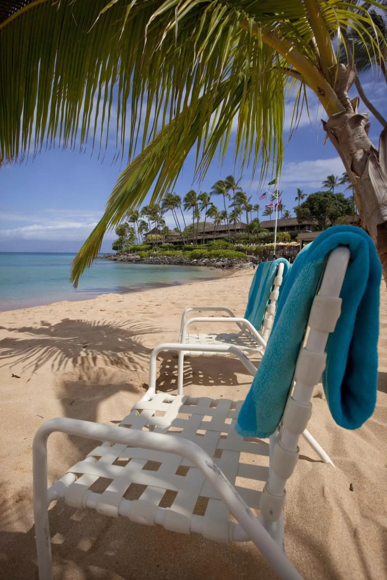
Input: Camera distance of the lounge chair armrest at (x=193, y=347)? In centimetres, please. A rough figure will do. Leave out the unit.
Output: 130
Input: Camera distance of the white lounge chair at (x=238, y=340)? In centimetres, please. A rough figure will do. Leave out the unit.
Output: 189
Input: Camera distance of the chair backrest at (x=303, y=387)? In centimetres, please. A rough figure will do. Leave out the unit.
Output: 71
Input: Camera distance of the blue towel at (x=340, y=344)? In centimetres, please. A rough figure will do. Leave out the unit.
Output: 71
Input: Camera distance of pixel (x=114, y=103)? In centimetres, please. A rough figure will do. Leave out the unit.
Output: 131
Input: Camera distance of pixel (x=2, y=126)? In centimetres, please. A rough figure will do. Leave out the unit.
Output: 133
